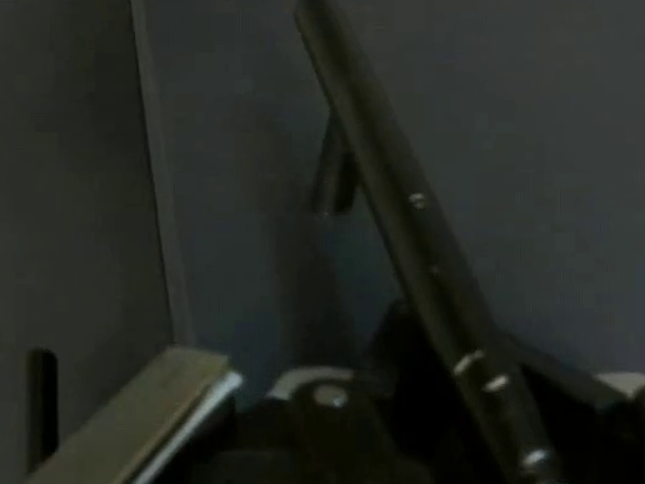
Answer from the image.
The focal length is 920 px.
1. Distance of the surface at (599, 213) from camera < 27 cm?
No
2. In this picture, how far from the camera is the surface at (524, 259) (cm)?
33.4 cm
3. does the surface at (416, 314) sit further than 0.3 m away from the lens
No
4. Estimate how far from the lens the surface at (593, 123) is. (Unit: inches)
15.0 in
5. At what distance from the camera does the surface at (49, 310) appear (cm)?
36.1 cm
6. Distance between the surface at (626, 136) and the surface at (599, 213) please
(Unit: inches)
1.8 in
